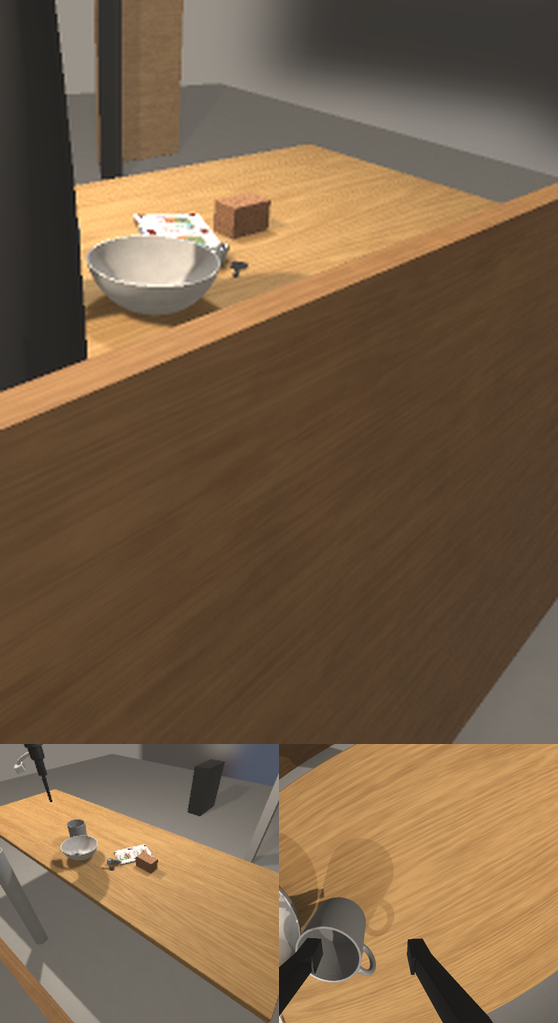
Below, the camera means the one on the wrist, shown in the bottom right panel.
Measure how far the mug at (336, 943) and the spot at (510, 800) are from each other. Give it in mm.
402 mm.
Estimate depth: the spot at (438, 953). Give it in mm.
426 mm.
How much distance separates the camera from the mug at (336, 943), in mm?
379 mm.
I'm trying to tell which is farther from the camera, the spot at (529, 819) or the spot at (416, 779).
The spot at (529, 819).
